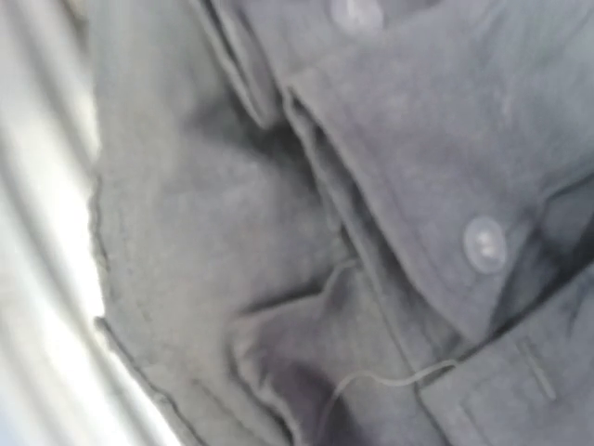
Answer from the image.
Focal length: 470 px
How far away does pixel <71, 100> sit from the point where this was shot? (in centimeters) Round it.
About 14 cm.
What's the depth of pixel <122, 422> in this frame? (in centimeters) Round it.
Around 14 cm.
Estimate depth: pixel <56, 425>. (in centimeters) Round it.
Approximately 14 cm.
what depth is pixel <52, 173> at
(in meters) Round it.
About 0.14 m.
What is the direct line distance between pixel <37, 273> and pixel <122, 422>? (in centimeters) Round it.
About 6 cm.
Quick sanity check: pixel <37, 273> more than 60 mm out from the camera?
yep
